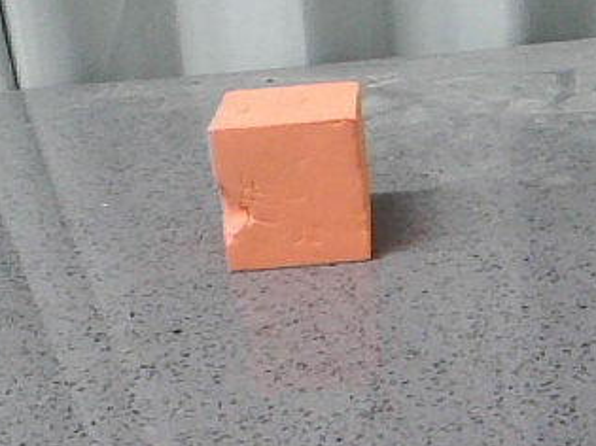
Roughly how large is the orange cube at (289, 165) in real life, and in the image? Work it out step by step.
Actual size ~ 7.9 cm
Endpoints: (283, 86), (298, 265)
Apparent size = sqrt((298 - 283)**2 + (265 - 86)**2) = 180 px
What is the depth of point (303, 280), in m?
0.378
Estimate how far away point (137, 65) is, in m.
0.737
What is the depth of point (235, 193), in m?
0.374
